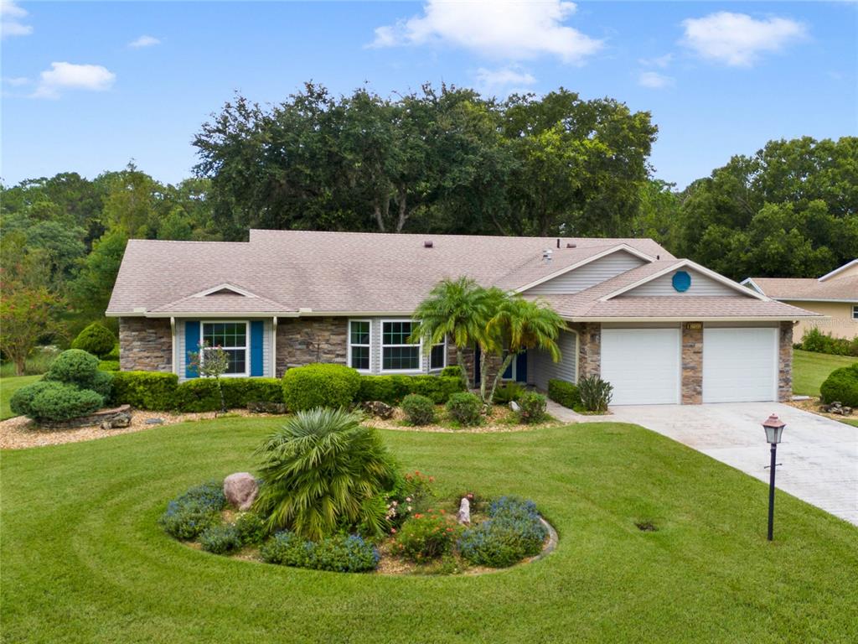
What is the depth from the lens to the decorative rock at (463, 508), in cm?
805.5
